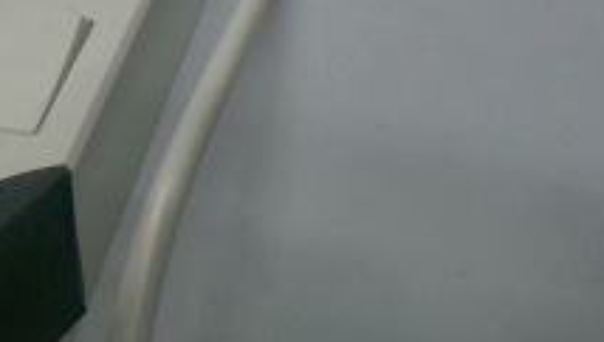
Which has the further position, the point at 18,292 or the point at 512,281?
the point at 512,281

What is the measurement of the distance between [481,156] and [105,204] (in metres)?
0.08

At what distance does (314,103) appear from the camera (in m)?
0.14

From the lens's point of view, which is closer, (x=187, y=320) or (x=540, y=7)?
(x=187, y=320)

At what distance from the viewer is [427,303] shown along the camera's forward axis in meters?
0.12

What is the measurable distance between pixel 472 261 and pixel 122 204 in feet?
0.24

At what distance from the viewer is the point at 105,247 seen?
0.13m

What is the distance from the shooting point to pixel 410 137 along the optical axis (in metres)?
0.14

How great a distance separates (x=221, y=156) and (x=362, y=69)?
4.1 cm

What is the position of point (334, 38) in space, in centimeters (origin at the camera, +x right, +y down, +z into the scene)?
(0.8, -3.4, 15.5)

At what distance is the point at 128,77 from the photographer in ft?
0.42

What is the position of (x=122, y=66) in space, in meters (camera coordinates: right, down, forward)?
(-0.037, -0.022, 0.127)

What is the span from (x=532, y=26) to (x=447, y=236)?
0.06m

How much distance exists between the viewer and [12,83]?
0.405 ft

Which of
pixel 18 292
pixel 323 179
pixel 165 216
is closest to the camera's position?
pixel 18 292

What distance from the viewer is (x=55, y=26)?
0.423 feet

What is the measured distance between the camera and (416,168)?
0.14 m

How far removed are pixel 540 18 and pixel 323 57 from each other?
0.06 meters

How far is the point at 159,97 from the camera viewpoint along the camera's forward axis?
14.5 centimetres

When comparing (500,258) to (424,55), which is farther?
(424,55)

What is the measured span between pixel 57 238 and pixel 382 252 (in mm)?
67

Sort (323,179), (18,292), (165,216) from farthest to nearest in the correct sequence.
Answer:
(323,179)
(165,216)
(18,292)

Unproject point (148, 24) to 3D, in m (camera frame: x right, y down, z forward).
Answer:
(-0.034, -0.032, 0.134)
